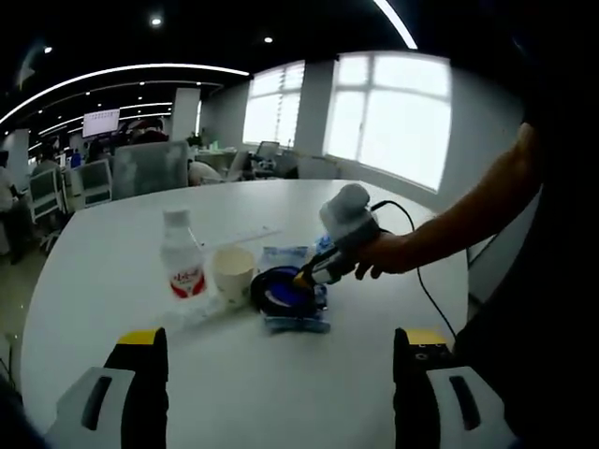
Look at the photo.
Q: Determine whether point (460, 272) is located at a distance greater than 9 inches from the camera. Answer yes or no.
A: Yes.
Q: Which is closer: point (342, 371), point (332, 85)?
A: point (342, 371)
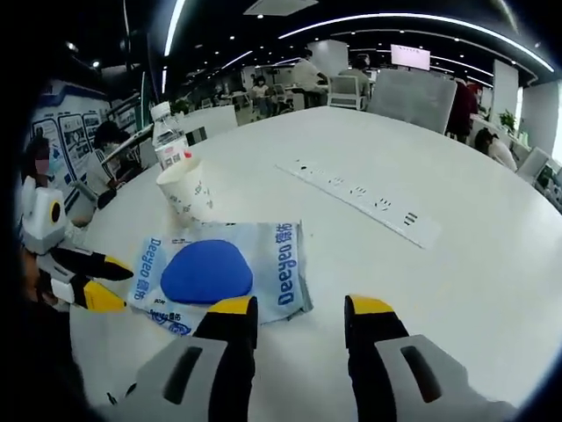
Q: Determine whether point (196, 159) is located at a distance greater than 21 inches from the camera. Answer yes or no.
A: No.
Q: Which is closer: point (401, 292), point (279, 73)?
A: point (401, 292)
